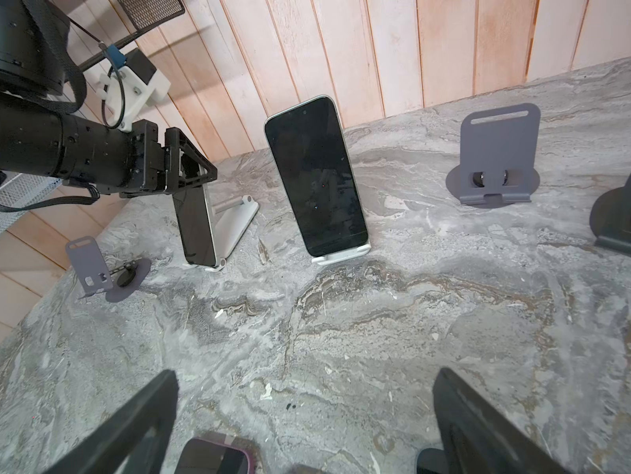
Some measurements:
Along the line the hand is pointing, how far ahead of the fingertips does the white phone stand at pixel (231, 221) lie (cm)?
About 33cm, forward only.

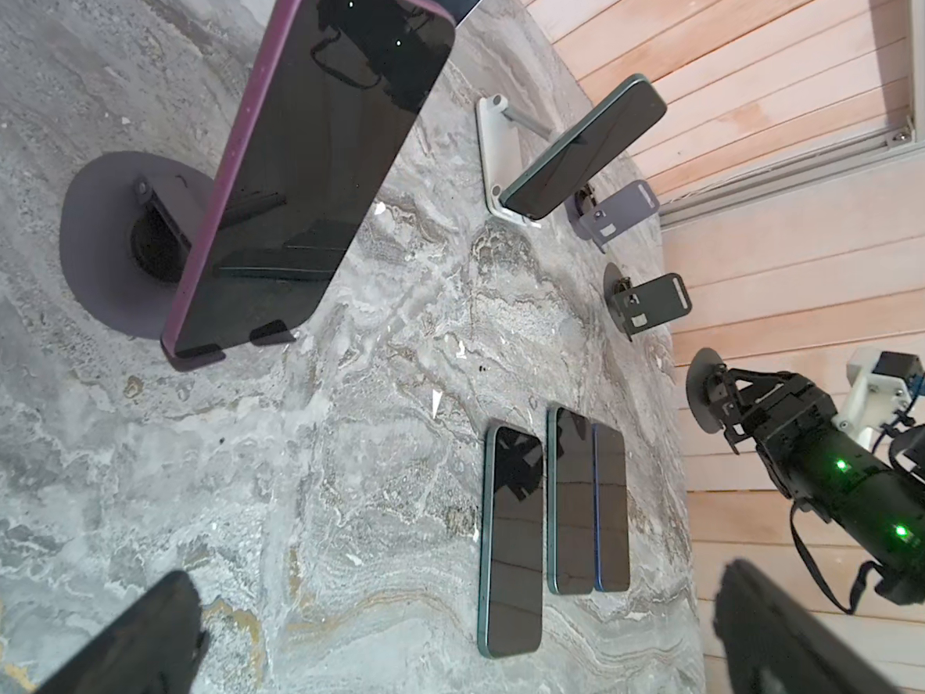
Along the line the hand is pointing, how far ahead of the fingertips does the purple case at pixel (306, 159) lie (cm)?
About 12cm, forward only.

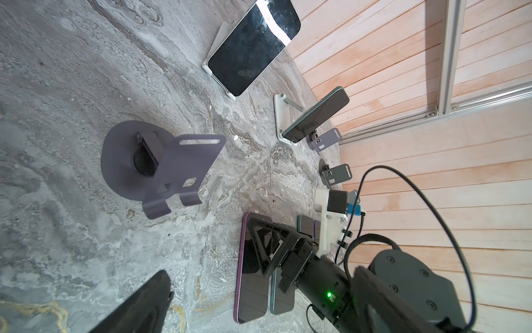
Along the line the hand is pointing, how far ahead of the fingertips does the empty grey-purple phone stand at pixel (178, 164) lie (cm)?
About 8cm, forward only.

